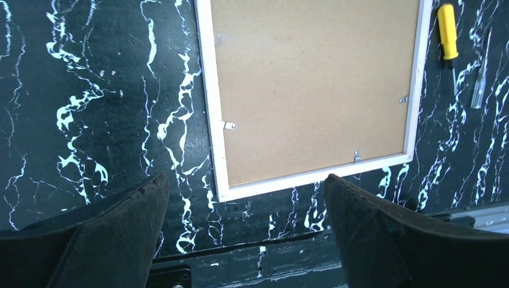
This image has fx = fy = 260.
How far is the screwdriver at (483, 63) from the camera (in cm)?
42.8
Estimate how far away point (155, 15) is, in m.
0.290
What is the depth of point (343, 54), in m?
0.358
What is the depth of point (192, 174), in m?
0.352
